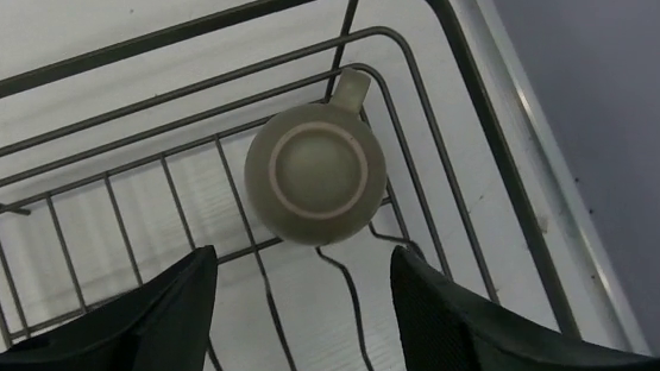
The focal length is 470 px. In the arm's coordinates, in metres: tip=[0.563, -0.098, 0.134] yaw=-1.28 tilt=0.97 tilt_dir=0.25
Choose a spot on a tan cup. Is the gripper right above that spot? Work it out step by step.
Tan cup: at (314, 165)
Going straight down, the gripper lands at: (294, 239)
Gap right in the picture: about 0.008 m
Gap up in the picture: about 0.030 m
Picture right, in the arm's axes = (cos(yaw), sin(yaw)) = (cos(-1.28), sin(-1.28)) = (0.287, -0.958)
Picture up, in the arm's axes = (-sin(yaw), cos(yaw)) = (0.958, 0.287)
Move = gap right * picture right + gap up * picture up = 0.008 * (0.287, -0.958) + 0.030 * (0.958, 0.287) = (0.031, 0.001) m
Goal = tip + move = (0.563, -0.098) + (0.031, 0.001) = (0.594, -0.097) m
Length of the move = sqrt(0.031^2 + 0.001^2) = 0.031 m
Lined up (within 0.02 m)? 0.031 >= 0.02, so no
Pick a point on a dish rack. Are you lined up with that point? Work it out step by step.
Dish rack: at (16, 327)
Going straight down, the gripper lands at: (294, 239)
Gap right in the picture: about -0.147 m
Gap up in the picture: about -0.050 m
Picture right, in the arm's axes = (cos(yaw), sin(yaw)) = (cos(-1.28), sin(-1.28)) = (0.287, -0.958)
Picture up, in the arm's axes = (-sin(yaw), cos(yaw)) = (0.958, 0.287)
Move = gap right * picture right + gap up * picture up = -0.147 * (0.287, -0.958) + (-0.050) * (0.958, 0.287) = (-0.090, 0.126) m
Goal = tip + move = (0.563, -0.098) + (-0.090, 0.126) = (0.473, 0.028) m
Length of the move = sqrt((-0.090)^2 + 0.126^2) = 0.155 m
Lined up (within 0.02 m)? 0.155 >= 0.02, so no
